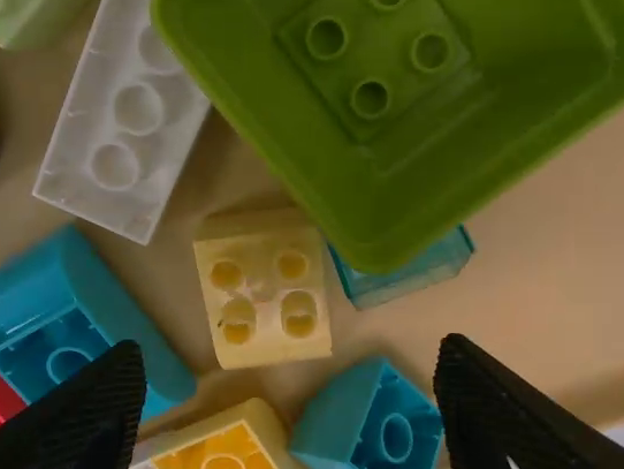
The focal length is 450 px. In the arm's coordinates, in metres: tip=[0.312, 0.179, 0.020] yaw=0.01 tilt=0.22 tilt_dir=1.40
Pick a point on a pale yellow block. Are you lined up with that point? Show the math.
Pale yellow block: at (265, 304)
Where the gripper would land: (287, 306)
Offset right in the picture ≈ -0.006 m
Offset up in the picture ≈ 0.000 m
Picture right, in the arm's axes = (cos(yaw), sin(yaw)) = (cos(0.01), sin(0.01)) = (1.000, 0.010)
Picture up, in the arm's axes = (-sin(yaw), cos(yaw)) = (-0.010, 1.000)
Move = offset right × picture right + offset up × picture up = -0.006 × (1.000, 0.010) + 0.000 × (-0.010, 1.000) = (-0.006, 0.000) m
Goal = tip + move = (0.312, 0.179) + (-0.006, 0.000) = (0.306, 0.179) m
Length of the move = √((-0.006)² + 0.000²) = 0.006 m
Lined up (within 0.02 m)? 0.006 < 0.02, so yes
